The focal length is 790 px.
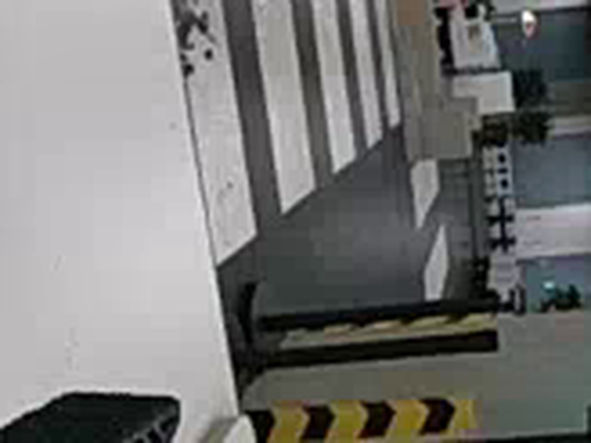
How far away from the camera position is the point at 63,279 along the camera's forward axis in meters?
0.51

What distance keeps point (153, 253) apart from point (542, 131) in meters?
11.08

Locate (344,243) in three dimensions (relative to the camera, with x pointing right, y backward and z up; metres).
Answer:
(0.278, -4.331, -0.115)

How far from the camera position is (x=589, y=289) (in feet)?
35.99

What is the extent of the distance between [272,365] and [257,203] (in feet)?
2.48

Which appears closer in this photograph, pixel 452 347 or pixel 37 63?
pixel 37 63

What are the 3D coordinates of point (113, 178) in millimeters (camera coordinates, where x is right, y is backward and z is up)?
(-120, -575, 31)

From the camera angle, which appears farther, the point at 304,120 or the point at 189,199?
the point at 304,120

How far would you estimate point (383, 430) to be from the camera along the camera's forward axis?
2449mm

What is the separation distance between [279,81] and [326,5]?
108.6 cm

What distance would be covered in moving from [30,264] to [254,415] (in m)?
2.20

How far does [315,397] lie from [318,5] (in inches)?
90.27

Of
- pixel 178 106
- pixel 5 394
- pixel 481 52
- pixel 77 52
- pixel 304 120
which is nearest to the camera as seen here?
pixel 5 394

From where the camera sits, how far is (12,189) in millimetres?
476

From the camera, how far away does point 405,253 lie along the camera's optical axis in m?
6.22

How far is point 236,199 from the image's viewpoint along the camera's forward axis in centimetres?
286.7

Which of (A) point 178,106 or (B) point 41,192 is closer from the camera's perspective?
(B) point 41,192

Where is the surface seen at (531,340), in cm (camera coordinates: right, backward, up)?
(87.0, -282.3, -44.4)

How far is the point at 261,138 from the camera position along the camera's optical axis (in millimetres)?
3157

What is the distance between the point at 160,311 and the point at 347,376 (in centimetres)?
222.5

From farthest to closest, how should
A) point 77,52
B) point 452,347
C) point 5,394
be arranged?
point 452,347 > point 77,52 > point 5,394

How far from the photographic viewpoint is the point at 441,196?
8968mm

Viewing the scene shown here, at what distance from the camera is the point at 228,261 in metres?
2.76
